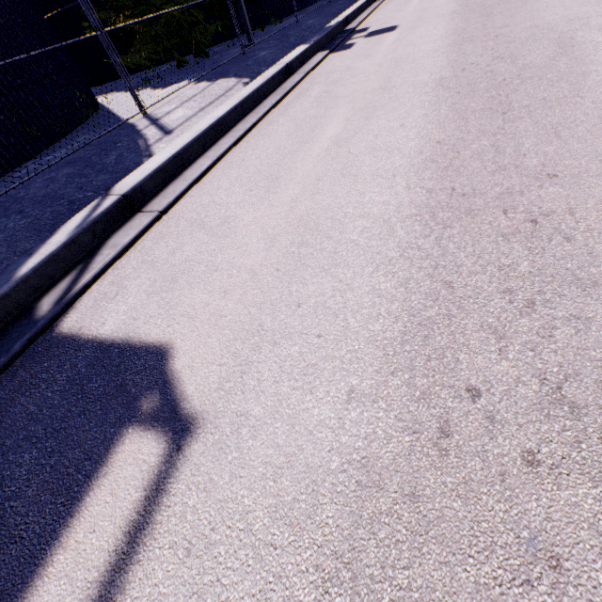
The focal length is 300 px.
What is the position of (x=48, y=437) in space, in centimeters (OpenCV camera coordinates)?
(-142, 77, 170)

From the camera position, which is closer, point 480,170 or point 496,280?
point 496,280

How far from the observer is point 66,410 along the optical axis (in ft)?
5.90

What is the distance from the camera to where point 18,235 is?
12.9ft

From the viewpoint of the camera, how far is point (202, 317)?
2055mm

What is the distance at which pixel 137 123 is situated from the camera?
6602 mm

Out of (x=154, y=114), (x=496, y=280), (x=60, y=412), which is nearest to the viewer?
(x=496, y=280)

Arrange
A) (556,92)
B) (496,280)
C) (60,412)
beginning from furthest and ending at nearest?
1. (556,92)
2. (60,412)
3. (496,280)

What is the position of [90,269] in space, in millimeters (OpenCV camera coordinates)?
(-1921, -288, 2750)

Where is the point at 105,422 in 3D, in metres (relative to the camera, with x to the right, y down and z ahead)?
(-1.08, 0.68, 1.67)

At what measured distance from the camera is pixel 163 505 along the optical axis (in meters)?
1.31

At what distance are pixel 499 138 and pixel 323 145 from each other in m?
1.78

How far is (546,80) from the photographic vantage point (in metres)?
3.25

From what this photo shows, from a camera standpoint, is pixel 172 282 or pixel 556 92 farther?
pixel 556 92

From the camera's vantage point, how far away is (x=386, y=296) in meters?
1.79

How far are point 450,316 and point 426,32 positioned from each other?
752 centimetres

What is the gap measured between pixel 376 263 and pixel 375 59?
228 inches

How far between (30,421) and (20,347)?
75 centimetres

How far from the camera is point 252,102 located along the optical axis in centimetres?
524

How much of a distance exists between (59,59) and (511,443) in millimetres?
12879

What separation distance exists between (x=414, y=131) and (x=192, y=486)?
12.0 feet

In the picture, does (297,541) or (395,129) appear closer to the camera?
(297,541)

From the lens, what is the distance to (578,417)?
1.16 m
